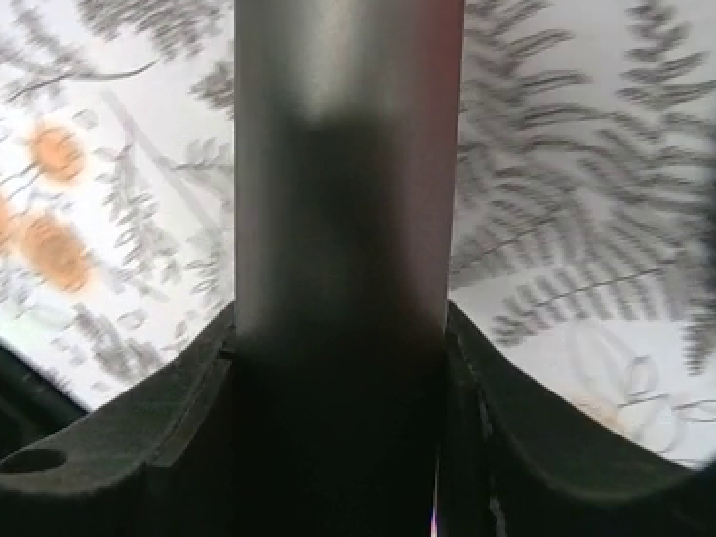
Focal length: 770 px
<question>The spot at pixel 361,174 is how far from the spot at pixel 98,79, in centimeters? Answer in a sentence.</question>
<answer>The vector from the spot at pixel 98,79 to the spot at pixel 361,174 has a length of 14.1cm.</answer>
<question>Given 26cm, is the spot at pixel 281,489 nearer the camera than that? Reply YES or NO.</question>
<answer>YES</answer>
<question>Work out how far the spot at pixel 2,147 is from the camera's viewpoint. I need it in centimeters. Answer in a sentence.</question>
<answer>The distance from the camera to the spot at pixel 2,147 is 24.6cm.</answer>
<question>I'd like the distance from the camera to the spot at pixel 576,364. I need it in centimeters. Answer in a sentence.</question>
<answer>Seen from the camera, the spot at pixel 576,364 lies at a depth of 18.9cm.</answer>
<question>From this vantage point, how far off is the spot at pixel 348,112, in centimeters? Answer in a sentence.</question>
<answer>The camera is separated from the spot at pixel 348,112 by 9.8cm.</answer>
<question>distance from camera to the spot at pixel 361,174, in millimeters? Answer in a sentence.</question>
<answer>The distance between the lens and the spot at pixel 361,174 is 101mm.</answer>
